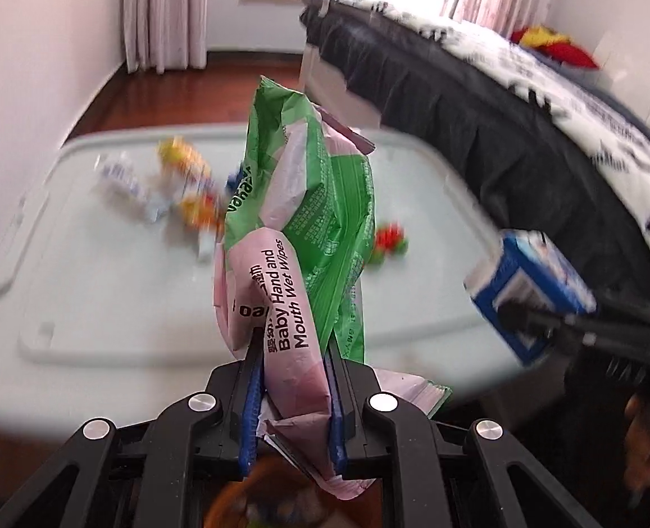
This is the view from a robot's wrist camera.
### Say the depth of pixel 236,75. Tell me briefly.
Seen from the camera, pixel 236,75 lies at a depth of 169.8 cm.

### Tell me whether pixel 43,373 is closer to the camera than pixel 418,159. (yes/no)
Yes

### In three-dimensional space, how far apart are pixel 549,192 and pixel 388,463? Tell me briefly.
Measured point to point, pixel 549,192 and pixel 388,463 are 45.3 cm apart.

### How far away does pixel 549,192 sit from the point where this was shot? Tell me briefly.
Relative to the camera, pixel 549,192 sits at a depth of 38.7 cm.

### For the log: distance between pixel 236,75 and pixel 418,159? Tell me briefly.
In the real scene, pixel 236,75 and pixel 418,159 are separated by 157.8 cm, point to point.

